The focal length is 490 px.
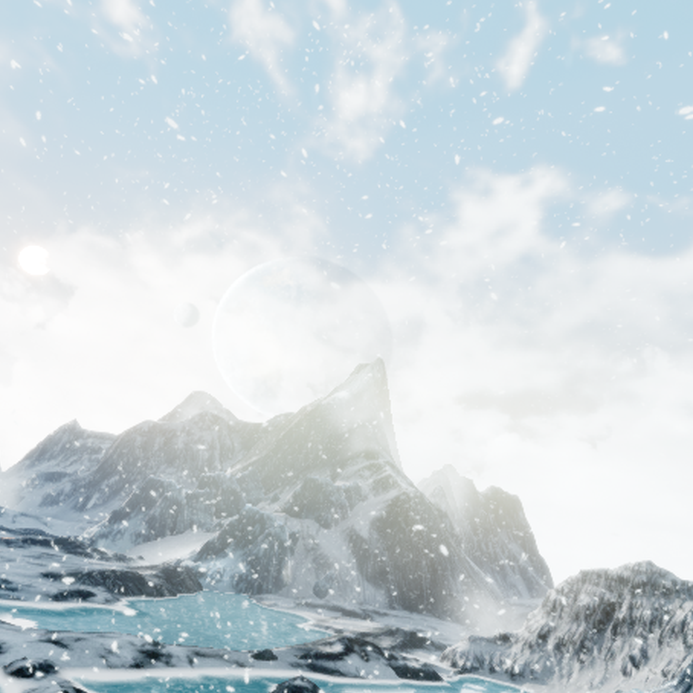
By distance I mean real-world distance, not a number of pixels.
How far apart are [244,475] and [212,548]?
21.5 meters

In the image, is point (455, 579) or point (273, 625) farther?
point (455, 579)

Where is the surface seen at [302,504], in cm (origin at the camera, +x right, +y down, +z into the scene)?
(-402, 1500, 4409)

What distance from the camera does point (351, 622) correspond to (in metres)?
24.0

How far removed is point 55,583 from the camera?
2018cm

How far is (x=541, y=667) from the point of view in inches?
689

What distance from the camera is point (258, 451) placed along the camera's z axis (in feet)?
210

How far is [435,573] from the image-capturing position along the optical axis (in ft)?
130

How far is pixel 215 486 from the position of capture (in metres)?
53.3

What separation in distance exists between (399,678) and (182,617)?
33.8ft

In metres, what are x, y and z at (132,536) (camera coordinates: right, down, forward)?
(-18.62, 16.89, 41.42)

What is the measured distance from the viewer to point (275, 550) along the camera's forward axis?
3548 cm

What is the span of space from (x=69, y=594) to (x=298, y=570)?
21624 millimetres

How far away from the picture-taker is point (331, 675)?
13052 millimetres

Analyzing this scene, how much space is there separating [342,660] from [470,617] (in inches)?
1091

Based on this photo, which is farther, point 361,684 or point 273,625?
point 273,625

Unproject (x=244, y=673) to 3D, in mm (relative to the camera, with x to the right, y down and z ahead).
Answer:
(-2588, 8447, 11865)

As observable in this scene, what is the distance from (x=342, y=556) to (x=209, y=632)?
878 inches

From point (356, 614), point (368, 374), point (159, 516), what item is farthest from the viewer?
point (368, 374)

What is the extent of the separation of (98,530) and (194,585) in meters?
17.1

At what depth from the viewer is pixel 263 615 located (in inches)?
969

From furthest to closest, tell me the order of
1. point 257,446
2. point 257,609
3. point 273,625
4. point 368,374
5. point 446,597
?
point 368,374 → point 257,446 → point 446,597 → point 257,609 → point 273,625
